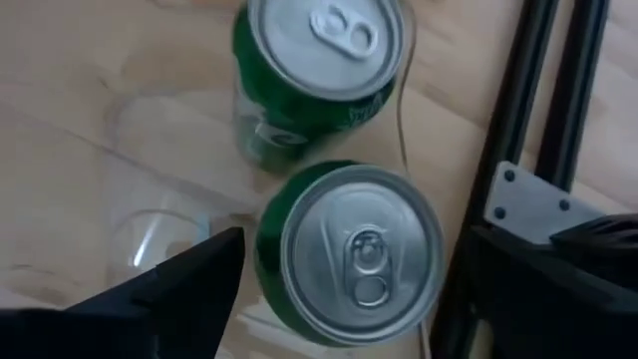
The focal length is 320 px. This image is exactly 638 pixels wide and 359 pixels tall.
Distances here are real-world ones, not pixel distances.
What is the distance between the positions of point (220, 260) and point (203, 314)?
0.044 feet

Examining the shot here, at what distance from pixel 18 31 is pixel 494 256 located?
0.287m

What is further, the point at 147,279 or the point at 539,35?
the point at 539,35

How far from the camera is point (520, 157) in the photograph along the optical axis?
265mm

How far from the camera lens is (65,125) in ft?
0.661

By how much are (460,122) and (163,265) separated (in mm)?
261

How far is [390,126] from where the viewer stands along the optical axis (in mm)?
257

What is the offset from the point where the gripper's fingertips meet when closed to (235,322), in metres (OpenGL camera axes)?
(-0.067, -0.074, -0.101)

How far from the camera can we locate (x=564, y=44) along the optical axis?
0.300 metres

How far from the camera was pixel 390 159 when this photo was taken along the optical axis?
0.253 metres

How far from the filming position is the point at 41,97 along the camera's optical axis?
20.0cm

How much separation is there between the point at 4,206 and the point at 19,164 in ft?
0.086

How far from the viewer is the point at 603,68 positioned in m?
0.313

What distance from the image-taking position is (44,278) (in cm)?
18.8

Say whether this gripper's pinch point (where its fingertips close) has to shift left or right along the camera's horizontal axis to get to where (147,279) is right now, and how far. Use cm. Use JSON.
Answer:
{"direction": "left", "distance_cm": 4.7}

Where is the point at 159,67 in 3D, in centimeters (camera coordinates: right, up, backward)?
(-11.1, 7.7, -22.0)

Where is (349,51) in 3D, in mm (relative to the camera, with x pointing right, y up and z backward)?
(9, 43, -107)

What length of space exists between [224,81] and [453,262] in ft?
0.715

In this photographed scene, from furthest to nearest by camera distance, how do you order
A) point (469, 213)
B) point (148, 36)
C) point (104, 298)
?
point (469, 213)
point (148, 36)
point (104, 298)

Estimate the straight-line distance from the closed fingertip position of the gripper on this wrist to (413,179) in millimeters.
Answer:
160

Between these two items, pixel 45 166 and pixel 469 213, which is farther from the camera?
pixel 469 213

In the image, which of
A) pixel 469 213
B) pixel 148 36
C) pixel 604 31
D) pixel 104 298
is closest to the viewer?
pixel 104 298

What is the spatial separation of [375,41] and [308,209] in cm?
6.0

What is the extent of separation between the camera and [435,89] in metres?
0.272

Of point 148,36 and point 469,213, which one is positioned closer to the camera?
point 148,36

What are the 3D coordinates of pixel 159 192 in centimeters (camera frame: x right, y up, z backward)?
(-10.6, -0.8, -21.0)

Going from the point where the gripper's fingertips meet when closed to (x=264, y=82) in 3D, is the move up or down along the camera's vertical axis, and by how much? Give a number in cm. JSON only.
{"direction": "up", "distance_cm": 5.1}
